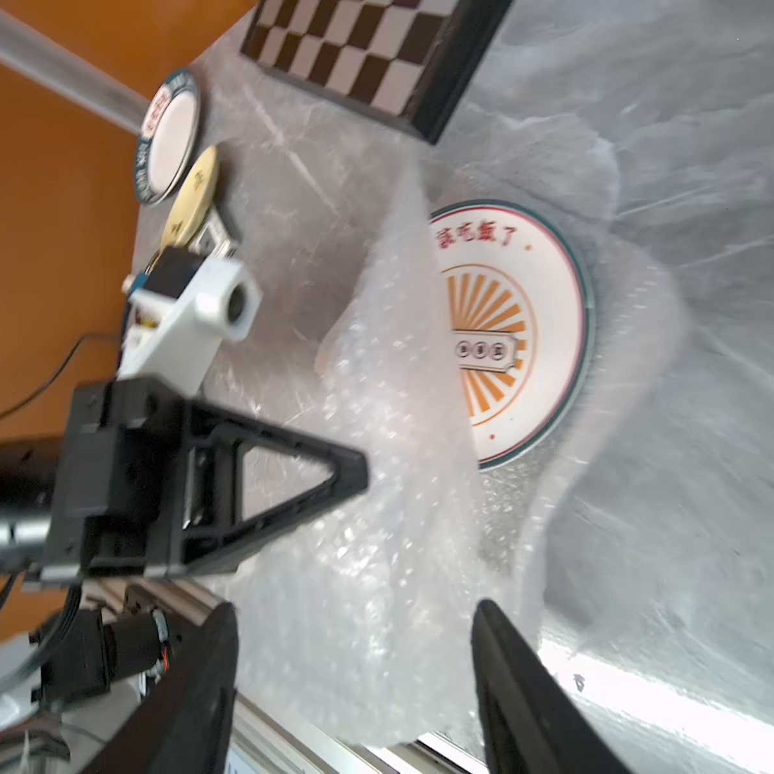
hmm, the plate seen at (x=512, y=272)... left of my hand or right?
right

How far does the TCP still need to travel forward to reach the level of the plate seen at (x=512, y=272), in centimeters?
24.6 centimeters

